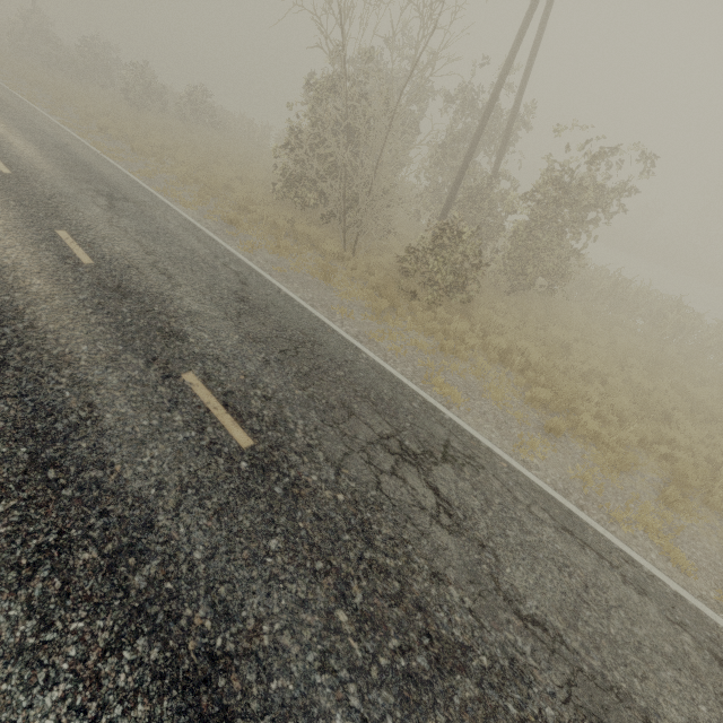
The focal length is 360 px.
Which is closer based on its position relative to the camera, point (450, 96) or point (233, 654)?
point (233, 654)

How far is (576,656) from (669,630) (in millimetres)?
1668

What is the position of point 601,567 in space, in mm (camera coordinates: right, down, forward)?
(3375, 2898, 5082)

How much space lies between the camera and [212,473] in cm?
452

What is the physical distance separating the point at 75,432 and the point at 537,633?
5955 millimetres

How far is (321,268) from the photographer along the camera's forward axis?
11461 mm

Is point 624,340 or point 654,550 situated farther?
point 624,340

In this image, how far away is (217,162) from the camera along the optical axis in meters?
17.9

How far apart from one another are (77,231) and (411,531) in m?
9.86

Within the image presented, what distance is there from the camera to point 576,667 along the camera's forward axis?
153 inches

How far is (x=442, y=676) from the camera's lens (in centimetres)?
348

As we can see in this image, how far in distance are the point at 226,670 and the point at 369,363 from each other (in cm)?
543

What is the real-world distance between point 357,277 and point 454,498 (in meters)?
8.03

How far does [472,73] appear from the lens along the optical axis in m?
14.4

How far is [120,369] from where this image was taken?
18.0 ft

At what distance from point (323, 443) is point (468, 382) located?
440cm

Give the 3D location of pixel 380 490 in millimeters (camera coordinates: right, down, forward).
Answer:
(259, 1795, 5016)

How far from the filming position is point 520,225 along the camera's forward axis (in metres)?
11.4

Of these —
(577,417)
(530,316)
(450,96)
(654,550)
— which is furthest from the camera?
(450,96)

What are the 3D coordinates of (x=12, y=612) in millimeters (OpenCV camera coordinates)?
(-2954, 2131, 3064)

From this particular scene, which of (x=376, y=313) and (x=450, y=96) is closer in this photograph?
(x=376, y=313)

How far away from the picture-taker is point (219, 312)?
748 cm

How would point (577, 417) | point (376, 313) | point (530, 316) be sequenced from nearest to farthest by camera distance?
point (577, 417) < point (376, 313) < point (530, 316)
